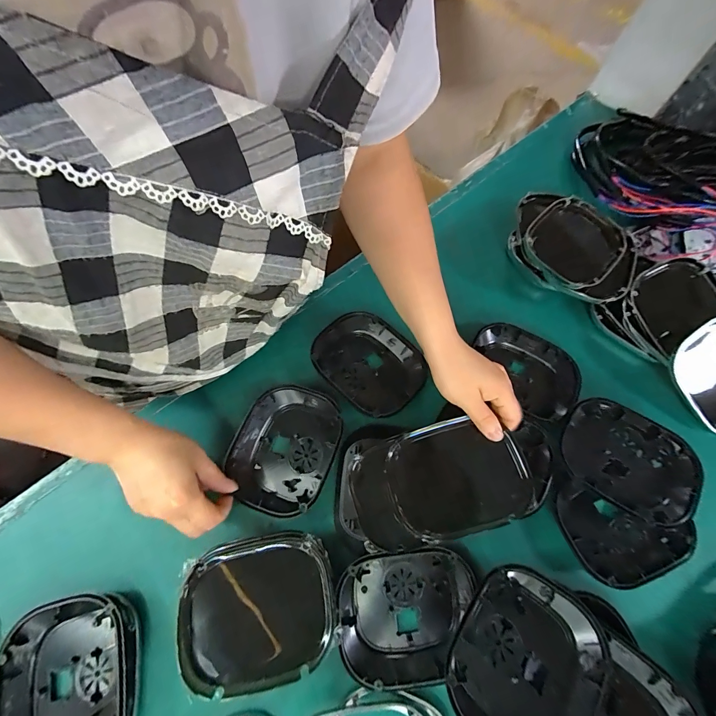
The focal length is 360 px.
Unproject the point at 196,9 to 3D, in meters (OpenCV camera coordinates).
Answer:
(-0.069, -0.150, 0.153)

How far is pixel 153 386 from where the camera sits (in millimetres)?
413

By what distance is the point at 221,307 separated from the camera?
300 mm

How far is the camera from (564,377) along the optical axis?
461 mm

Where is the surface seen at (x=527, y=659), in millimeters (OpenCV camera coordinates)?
(157, 278, 329)

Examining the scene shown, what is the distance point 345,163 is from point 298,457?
1.043 feet

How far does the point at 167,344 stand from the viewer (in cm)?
29.5

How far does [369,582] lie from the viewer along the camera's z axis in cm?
37.2

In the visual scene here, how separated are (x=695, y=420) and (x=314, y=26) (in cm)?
58.3

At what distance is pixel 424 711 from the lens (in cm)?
33.6

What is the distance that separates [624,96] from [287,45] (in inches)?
30.08

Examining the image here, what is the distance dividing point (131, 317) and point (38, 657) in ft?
1.176

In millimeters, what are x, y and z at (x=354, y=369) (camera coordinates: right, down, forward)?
(-5, 15, 460)

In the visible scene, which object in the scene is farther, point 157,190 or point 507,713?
point 507,713

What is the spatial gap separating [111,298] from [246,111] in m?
0.145

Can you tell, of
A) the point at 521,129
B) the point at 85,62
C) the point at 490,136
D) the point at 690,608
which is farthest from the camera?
the point at 490,136

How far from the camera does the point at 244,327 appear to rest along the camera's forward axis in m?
0.342

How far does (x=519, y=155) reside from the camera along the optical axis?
668 mm

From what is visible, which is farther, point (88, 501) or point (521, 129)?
point (521, 129)

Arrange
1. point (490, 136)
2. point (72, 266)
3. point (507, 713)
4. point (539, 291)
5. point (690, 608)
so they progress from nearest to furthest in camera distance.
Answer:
point (72, 266), point (507, 713), point (690, 608), point (539, 291), point (490, 136)

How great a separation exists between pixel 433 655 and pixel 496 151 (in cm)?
144.3

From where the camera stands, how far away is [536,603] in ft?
1.156

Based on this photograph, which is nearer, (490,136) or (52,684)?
(52,684)
